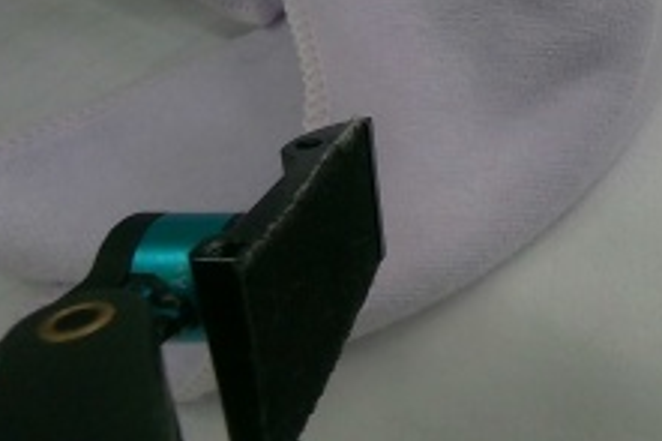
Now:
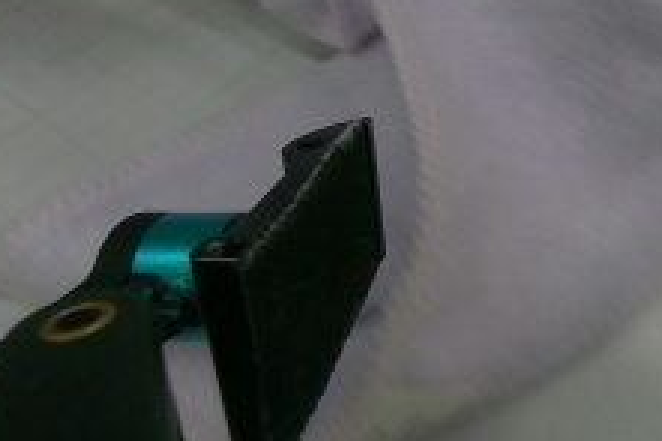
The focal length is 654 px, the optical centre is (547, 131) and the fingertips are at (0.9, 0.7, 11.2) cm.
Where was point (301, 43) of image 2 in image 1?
[215, 25]
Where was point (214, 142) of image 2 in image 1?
[131, 110]
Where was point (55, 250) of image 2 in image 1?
out of view
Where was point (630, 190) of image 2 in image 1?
[517, 132]
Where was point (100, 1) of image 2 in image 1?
out of view
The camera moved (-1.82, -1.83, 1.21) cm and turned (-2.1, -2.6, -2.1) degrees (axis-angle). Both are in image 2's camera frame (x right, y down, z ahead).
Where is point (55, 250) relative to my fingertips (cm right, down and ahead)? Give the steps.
Same point in image 1: out of view, so can't triangulate
Depth ≈ 16.2 cm
Right of the camera = (x − centre x) × depth ÷ focal length = (55 − 547) × 16.2 ÷ 654 = -12.2 cm
Down from the camera = (y − centre y) × depth ÷ focal length = (250 − 131) × 16.2 ÷ 654 = 2.9 cm
From the fingertips = (right, down, depth) − fingertips = (-12.2, 2.9, 16.2) − (0.9, 0.7, 11.2) = (-13.1, 2.2, 5.0) cm
Between the fingers? no
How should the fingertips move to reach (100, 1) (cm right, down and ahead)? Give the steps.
Same point in image 1: out of view, so can't triangulate
Depth ≈ 23.0 cm
Right of the camera ≈ -15.9 cm
Down from the camera ≈ -4.6 cm
From the fingertips = (right, down, depth) − fingertips = (-15.9, -4.6, 23.0) − (0.9, 0.7, 11.2) = (-16.8, -5.3, 11.8) cm
Between the fingers? no
